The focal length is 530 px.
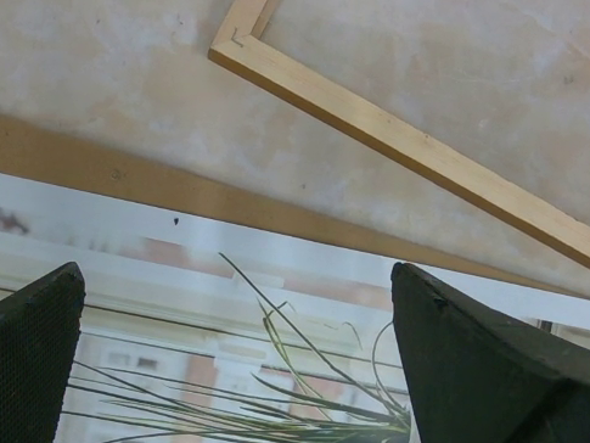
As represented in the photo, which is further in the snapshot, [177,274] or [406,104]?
[406,104]

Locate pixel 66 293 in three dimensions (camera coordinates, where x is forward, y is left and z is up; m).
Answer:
(0.127, 0.058, -0.018)

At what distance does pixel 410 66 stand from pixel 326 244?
0.353 ft

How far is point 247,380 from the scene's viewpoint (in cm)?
27.4

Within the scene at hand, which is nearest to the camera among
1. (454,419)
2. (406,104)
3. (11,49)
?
(454,419)

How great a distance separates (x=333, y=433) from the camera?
28.4 cm

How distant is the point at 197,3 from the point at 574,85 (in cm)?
21.7

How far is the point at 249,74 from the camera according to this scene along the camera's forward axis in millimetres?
262

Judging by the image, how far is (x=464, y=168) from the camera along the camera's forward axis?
0.918ft

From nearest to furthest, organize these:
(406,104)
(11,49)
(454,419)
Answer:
(454,419) → (11,49) → (406,104)

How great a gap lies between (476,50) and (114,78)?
19.7 cm

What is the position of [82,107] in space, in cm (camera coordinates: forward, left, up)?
(25.6, 10.8, 5.8)

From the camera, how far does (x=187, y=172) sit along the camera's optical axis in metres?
0.27

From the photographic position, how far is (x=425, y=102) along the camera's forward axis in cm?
29.5

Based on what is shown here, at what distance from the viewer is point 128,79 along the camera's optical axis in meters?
0.26

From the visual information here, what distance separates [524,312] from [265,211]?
0.505 feet

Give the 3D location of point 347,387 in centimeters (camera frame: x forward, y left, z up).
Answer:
(28.6, -2.7, -8.8)

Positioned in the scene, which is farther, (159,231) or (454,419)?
(159,231)

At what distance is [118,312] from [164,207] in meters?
0.06

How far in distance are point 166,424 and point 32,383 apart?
0.578 feet

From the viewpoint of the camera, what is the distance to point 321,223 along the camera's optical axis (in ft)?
0.93

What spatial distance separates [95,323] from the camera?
25.7 centimetres

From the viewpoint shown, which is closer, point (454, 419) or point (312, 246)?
point (454, 419)
